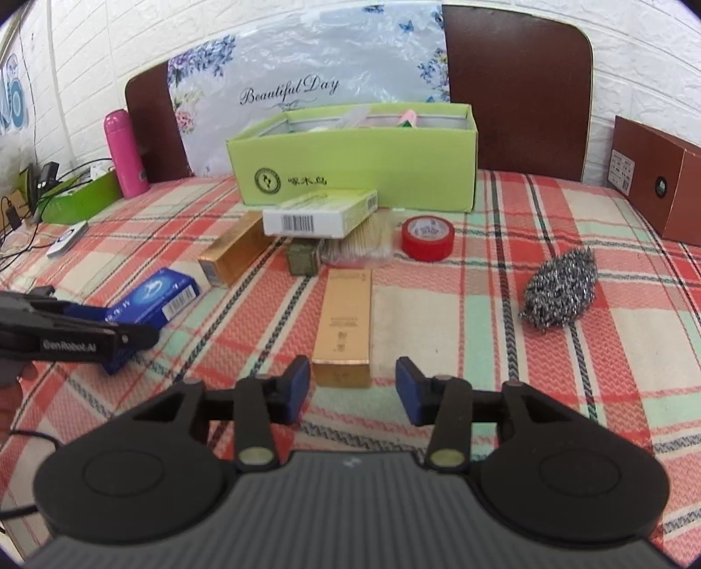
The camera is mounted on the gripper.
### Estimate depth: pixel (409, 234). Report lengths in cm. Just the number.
27.0

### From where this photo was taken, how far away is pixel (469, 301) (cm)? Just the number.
22.3

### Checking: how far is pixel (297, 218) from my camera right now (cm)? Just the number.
23.9

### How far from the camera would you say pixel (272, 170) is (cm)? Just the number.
34.9

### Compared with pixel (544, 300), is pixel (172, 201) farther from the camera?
yes

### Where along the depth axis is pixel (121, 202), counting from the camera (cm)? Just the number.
55.3

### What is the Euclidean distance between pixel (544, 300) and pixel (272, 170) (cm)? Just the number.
30.4

